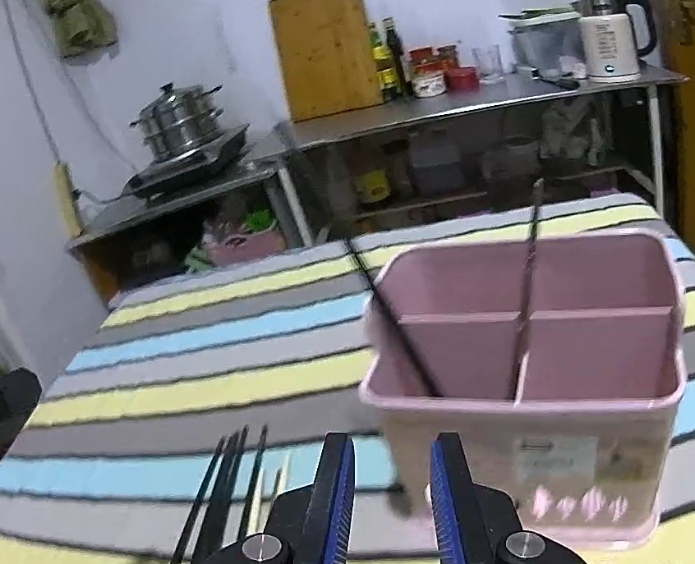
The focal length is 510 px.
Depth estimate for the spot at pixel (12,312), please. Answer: It's about 1.22 m away.
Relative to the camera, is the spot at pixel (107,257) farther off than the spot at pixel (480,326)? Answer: yes
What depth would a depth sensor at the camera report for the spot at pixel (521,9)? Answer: Around 1.40 m.
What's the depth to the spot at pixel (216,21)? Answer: That's 1.53 m.
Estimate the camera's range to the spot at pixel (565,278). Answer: Maybe 0.25 m.
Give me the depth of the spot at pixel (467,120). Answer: Looks like 1.54 m.
